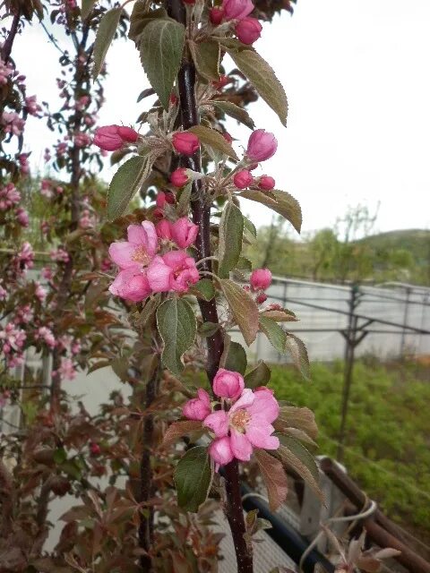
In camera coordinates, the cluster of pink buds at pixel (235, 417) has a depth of 0.596 m.
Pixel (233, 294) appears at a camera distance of 0.603 m.
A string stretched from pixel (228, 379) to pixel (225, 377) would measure 0.003 m.
